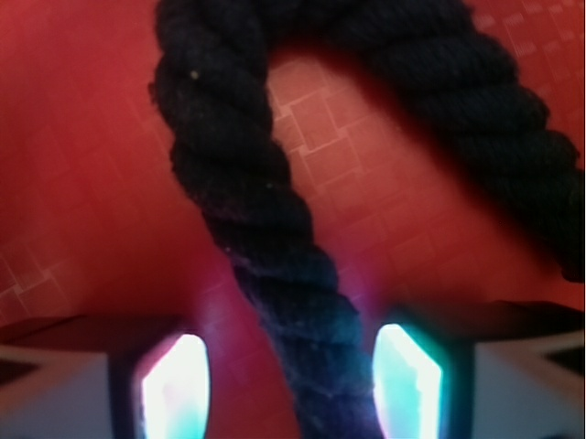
the point at <237, 323> camera range:
2.6 inches
true distance the point at <390, 119> to the point at <35, 237>:
3.2 inches
the point at <94, 95> ↔ the point at <385, 259> distance:
2.8 inches
the point at <490, 263> to the point at <26, 235> straight line:
4.2 inches
measured depth of the point at <390, 119>:
2.5 inches
the point at <35, 237> camera range:
2.4 inches
